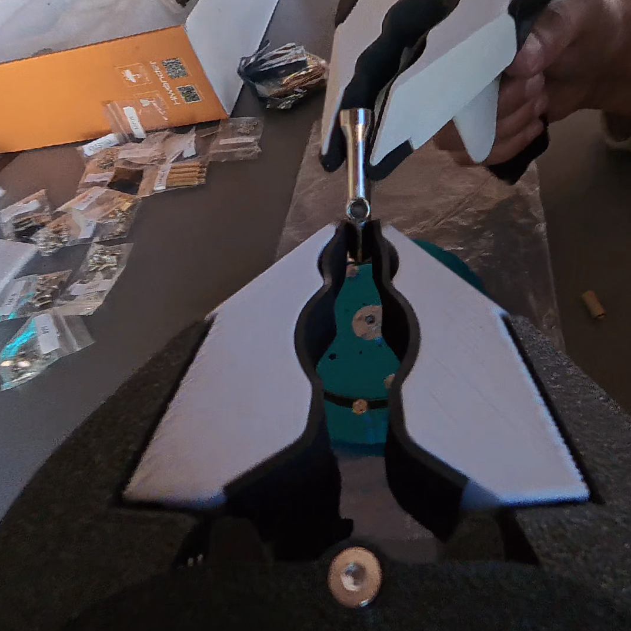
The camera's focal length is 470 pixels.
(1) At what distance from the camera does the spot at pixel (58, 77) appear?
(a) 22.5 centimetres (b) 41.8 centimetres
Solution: (b)
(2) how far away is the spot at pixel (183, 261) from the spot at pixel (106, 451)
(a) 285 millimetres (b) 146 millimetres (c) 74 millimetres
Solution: (a)
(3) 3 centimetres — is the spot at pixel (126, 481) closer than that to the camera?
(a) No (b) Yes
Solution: (a)
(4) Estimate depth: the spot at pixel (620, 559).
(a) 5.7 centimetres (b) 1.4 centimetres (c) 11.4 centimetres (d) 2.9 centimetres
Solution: (a)
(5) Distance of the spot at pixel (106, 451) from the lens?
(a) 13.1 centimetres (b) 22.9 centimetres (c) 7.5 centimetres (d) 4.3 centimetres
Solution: (c)
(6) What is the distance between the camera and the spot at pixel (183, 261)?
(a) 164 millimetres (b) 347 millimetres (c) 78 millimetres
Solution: (b)
